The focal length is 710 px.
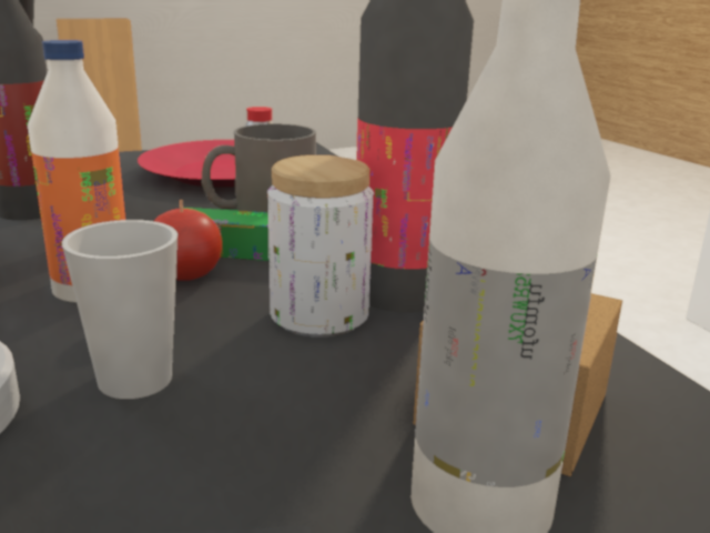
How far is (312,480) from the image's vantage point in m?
0.401

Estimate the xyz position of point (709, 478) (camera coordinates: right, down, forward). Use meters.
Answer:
(0.204, 0.121, 0.415)

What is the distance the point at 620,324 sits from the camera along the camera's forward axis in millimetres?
2106

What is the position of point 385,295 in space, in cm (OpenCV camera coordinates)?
(2.6, 2.5, 60.2)

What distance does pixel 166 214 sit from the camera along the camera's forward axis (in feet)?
2.077

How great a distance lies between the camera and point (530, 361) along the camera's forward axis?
315 millimetres

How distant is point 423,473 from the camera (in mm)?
365

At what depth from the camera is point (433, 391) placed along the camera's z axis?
1.126 ft

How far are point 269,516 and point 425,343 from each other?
0.126 meters

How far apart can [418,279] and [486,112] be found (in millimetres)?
309

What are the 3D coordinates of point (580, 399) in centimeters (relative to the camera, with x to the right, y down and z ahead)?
(12.3, 7.2, 39.2)

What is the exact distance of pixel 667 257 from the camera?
8.636ft

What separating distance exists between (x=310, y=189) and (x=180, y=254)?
16.6cm

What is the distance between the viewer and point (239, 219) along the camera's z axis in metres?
0.703

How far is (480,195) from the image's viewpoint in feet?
0.963
